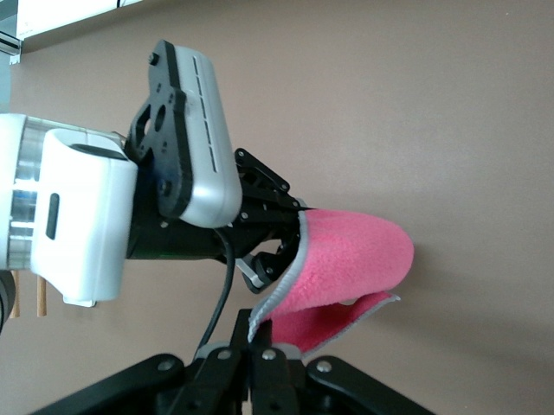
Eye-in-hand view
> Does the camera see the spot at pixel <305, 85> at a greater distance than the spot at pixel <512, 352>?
yes
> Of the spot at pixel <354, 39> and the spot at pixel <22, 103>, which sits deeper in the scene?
spot at pixel <22, 103>
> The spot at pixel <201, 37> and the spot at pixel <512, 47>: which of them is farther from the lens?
spot at pixel <201, 37>
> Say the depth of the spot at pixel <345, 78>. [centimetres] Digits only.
49.3
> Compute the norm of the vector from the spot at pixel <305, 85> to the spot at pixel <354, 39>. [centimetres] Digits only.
9.5
